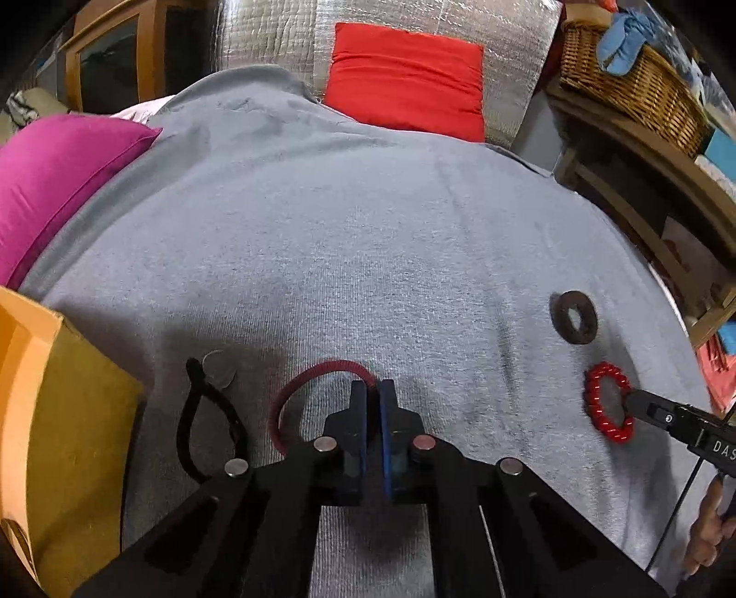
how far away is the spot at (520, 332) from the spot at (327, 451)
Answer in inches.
approximately 5.5 inches
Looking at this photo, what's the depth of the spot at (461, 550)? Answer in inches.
approximately 1.6 inches
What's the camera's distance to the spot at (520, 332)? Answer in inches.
approximately 6.2 inches
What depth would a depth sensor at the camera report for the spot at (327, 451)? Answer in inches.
approximately 2.9 inches
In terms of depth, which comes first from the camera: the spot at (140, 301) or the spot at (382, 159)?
the spot at (140, 301)
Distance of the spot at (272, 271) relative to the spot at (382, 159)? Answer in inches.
approximately 8.7 inches
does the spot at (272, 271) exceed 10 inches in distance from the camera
nope
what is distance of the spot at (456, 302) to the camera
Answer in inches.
approximately 6.6 inches
